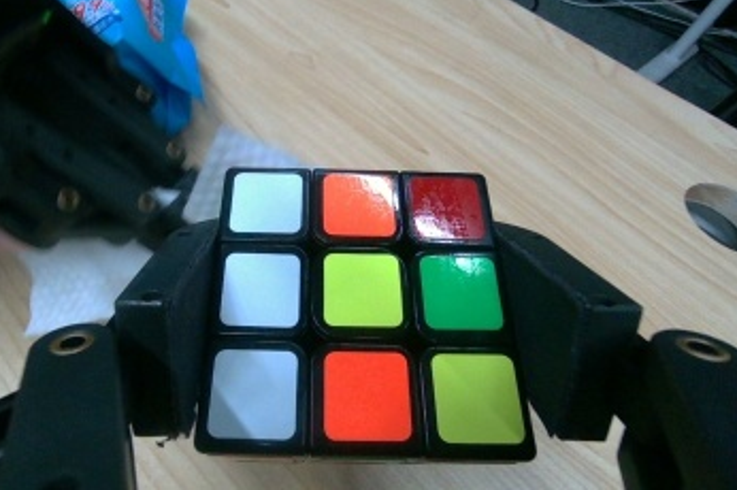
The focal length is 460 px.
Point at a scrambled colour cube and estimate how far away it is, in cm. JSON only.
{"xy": [365, 307], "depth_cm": 7.6}
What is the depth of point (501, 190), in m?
0.252
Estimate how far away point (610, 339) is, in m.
0.061
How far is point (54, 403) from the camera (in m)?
0.054
